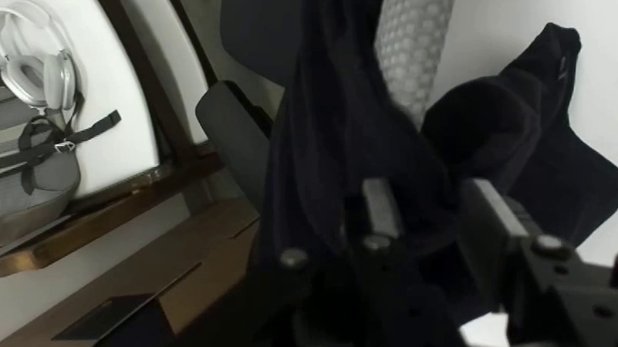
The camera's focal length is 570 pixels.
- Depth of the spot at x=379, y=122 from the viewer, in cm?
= 17.2
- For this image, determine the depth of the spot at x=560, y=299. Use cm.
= 10.1
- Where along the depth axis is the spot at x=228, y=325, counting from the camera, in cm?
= 10.3
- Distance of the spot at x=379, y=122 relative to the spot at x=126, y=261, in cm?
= 122.3
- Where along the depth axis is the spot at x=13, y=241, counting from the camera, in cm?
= 102.6
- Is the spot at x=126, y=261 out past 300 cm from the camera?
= No.
